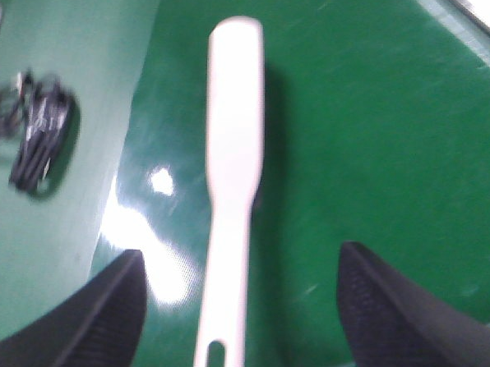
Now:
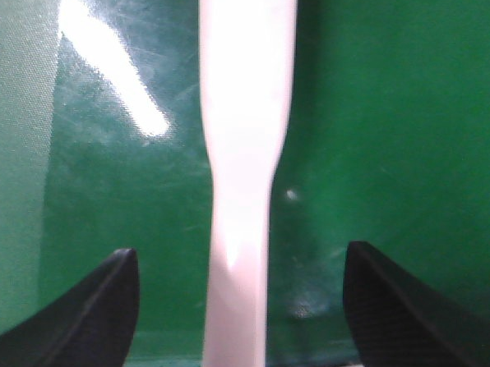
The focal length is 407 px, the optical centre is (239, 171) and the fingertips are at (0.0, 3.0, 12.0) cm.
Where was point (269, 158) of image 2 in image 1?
[249, 182]
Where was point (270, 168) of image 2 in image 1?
[250, 192]
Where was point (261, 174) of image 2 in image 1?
[244, 195]
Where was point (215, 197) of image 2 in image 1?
[214, 215]
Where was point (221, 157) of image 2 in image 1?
[219, 187]
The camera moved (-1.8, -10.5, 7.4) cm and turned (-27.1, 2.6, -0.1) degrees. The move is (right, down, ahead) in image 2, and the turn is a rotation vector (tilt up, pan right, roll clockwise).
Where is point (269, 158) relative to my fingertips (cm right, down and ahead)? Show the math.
Same point in image 1: (249, 182)
Lens distortion: small
Without the rotation = (249, 182) rotated by (27.1, -2.6, 0.1) degrees = (230, -24)
Disparity in y = -24 - 158 = -182 px
Pixels from centre = -24 - 171 = -195 px
Depth = (focal length · move down - pixels from centre · move ahead) / disparity = (407 · (-10.5) - (-195) · 7.4) / (-182) = (-4273.5 - (-1443)) / (-182) = -2830.5 / (-182) = 15.6 cm
Right of the camera = (x - centre x) · depth / focal length = (269 - 239) · 15.6 / 407 = 1.1 cm
Down from the camera = (y - centre y) · depth / focal length = (158 - 171) · 15.6 / 407 = -0.5 cm
From the fingertips = (right, down, depth) - fingertips = (1.1, -0.5, 15.6) - (0.0, 3.0, 12.0) = (1.1, -3.5, 3.6) cm
If I closed now, would that point be between the fingertips? no
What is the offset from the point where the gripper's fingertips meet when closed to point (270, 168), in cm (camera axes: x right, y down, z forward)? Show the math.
Same point in image 1: (250, 192)
Lens distortion: small
Without the rotation = (250, 192) rotated by (27.1, -2.6, 0.1) degrees = (231, -11)
Disparity in y = -11 - 168 = -179 px
Pixels from centre = -11 - 171 = -182 px
Depth = (focal length · move down - pixels from centre · move ahead) / disparity = (407 · (-10.5) - (-182) · 7.4) / (-179) = (-4273.5 - (-1346.8)) / (-179) = -2926.7 / (-179) = 16.4 cm
Right of the camera = (x - centre x) · depth / focal length = (270 - 239) · 16.4 / 407 = 1.2 cm
Down from the camera = (y - centre y) · depth / focal length = (168 - 171) · 16.4 / 407 = -0.1 cm
From the fingertips = (right, down, depth) - fingertips = (1.2, -0.1, 16.4) - (0.0, 3.0, 12.0) = (1.2, -3.1, 4.4) cm
If I closed now, would that point be between the fingertips? no
